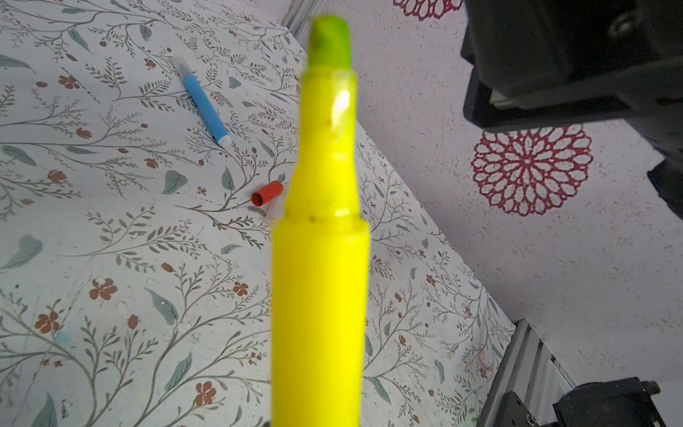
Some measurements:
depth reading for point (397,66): 0.703 m
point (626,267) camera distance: 0.562 m
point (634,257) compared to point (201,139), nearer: Point (201,139)
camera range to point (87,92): 0.318 m
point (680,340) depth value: 0.540 m
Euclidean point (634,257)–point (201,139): 0.629 m
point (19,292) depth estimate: 0.193 m
